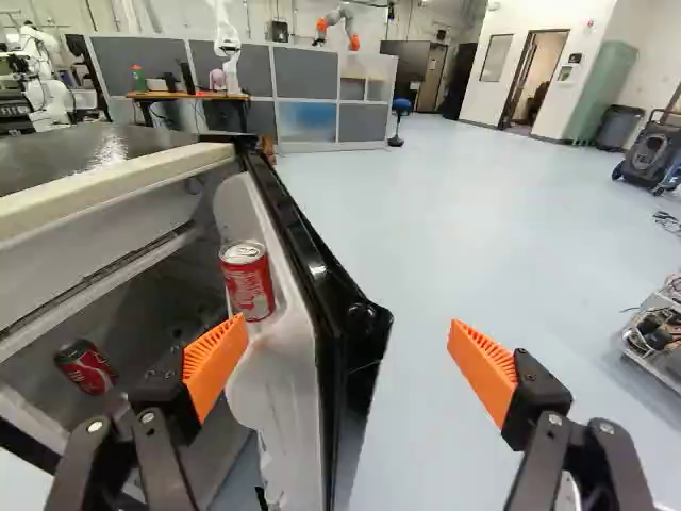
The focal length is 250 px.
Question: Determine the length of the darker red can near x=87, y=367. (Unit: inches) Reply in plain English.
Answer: I make the darker red can near x=87, y=367 about 4 inches.

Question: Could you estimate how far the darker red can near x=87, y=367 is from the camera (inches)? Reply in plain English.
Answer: That's 17 inches.

